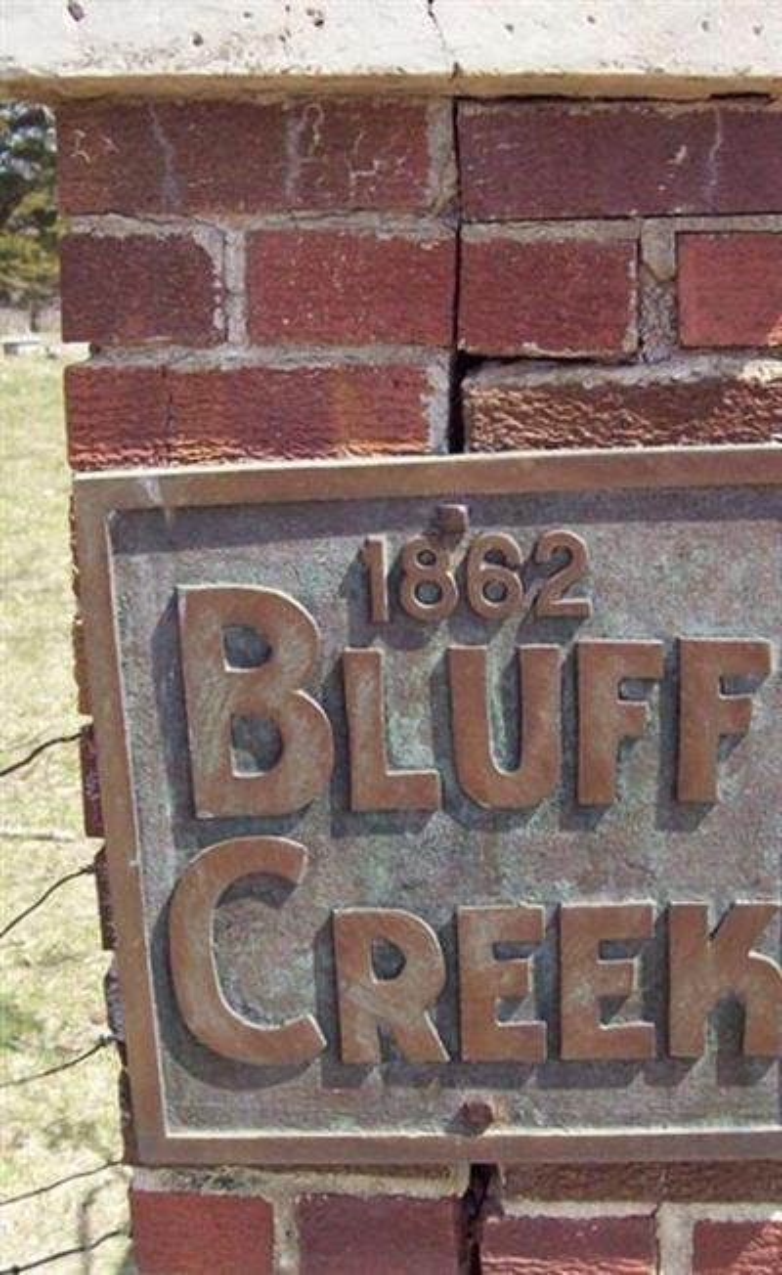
Prompt: how long the letter b is (cm)? Round it.
Response: 12

Prompt: Let's figure out how wide the letter c at (202, 955) is. (Unit: cm) Round it.
Response: 8

Prompt: What size is the letter c at (202, 955) along its longest edge (cm)? Round it.
Response: 12

Prompt: So how long's the red brick at (249, 157) (cm)? Round it.
Response: 20

